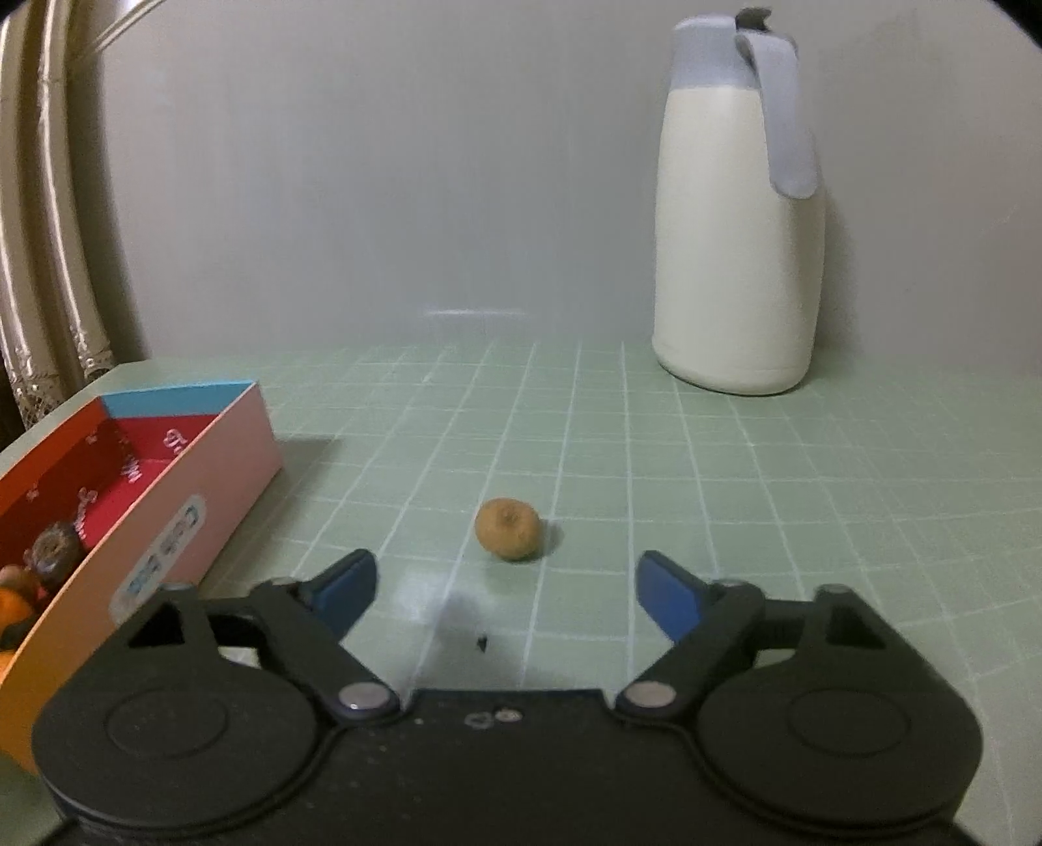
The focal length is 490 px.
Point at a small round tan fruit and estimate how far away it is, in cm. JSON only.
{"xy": [506, 529], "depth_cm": 19.4}
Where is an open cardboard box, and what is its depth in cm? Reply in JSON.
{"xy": [196, 482], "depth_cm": 19.4}
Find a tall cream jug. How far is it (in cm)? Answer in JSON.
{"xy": [736, 248], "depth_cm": 26.0}
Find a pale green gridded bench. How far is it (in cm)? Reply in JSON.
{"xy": [749, 482], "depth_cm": 23.3}
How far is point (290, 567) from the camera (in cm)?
20.5
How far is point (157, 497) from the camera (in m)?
0.166
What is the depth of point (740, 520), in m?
0.209
